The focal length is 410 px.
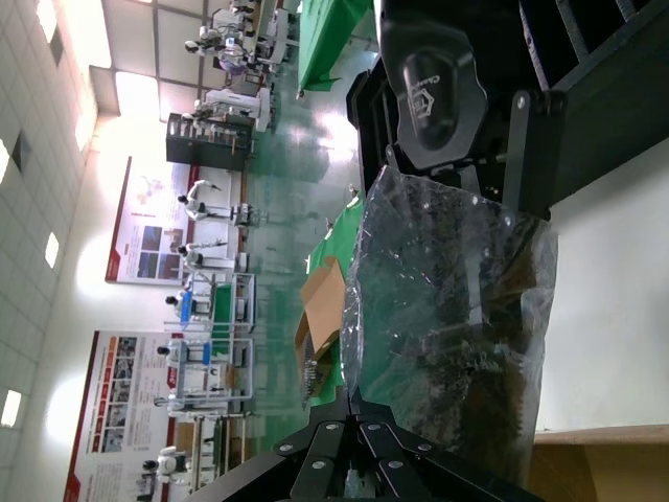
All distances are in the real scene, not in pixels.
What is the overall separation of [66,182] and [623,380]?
8.03 meters

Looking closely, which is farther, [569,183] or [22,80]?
[22,80]

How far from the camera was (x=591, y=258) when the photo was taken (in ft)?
1.38

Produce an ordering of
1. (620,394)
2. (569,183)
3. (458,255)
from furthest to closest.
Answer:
(569,183)
(620,394)
(458,255)

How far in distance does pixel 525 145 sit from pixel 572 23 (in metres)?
0.22

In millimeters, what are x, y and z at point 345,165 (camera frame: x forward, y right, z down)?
(3356, 112, -680)

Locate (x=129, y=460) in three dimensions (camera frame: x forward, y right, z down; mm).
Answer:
(6175, -3083, 3216)

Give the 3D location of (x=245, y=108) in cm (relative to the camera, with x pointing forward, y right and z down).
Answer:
(639.3, -135.3, -220.0)

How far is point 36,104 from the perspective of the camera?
5599 mm

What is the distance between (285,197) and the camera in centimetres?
516.8

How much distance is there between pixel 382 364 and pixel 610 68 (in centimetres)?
26.6

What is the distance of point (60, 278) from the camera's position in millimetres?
6784

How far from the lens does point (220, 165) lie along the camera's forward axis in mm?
8028

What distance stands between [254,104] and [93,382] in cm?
501.9

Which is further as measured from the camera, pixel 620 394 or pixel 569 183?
pixel 569 183

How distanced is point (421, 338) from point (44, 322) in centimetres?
776.9

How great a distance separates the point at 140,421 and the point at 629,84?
7431mm

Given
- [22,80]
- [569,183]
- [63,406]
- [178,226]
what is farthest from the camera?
[178,226]

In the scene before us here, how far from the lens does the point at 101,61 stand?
7.09m

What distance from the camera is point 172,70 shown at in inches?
291.81

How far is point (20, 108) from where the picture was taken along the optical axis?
5.21 metres

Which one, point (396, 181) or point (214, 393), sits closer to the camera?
point (396, 181)

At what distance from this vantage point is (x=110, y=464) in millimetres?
6106
